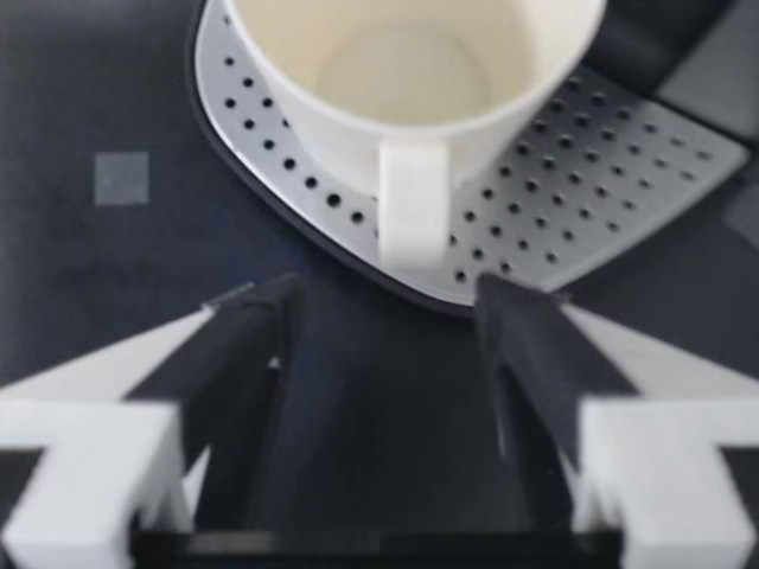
Q: How far away from the viewer does the cup handle at (415, 171) sit, in centimeters? Roughly is fine.
A: 16
